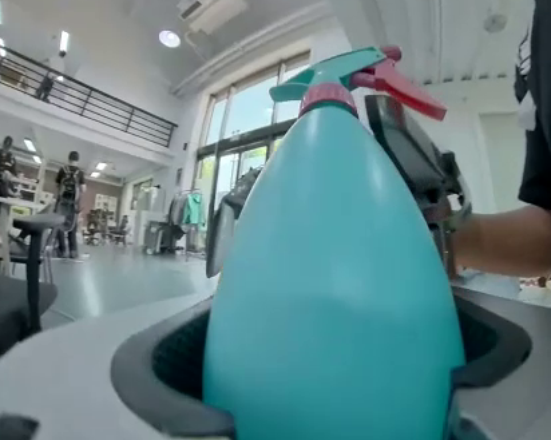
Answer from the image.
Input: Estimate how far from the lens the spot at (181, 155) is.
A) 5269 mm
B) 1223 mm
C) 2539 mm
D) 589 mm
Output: A) 5269 mm
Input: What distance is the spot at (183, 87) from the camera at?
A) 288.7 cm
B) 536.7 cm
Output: B) 536.7 cm
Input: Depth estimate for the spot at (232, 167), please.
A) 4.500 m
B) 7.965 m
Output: A) 4.500 m
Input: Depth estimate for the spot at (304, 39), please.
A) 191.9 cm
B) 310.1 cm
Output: B) 310.1 cm
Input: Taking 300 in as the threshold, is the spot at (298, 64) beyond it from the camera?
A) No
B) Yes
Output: A) No
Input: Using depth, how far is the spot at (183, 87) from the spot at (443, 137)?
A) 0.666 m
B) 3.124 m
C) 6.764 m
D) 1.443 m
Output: C) 6.764 m
